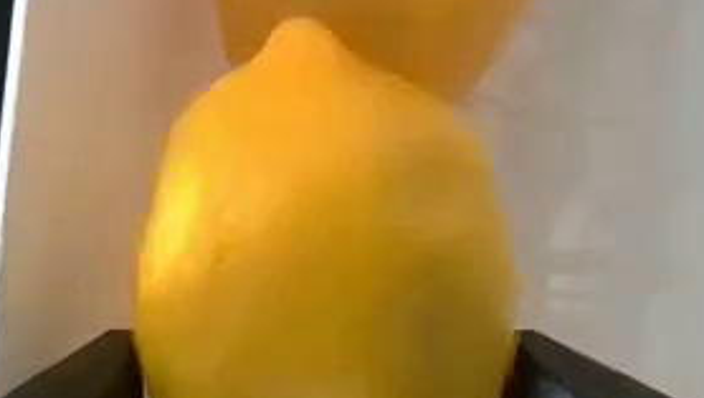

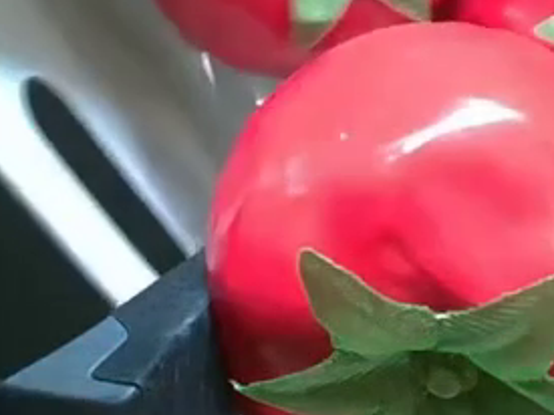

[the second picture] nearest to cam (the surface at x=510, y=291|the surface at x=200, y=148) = the surface at x=510, y=291
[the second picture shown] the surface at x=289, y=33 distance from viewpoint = 12 centimeters
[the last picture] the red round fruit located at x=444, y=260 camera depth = 7 centimeters
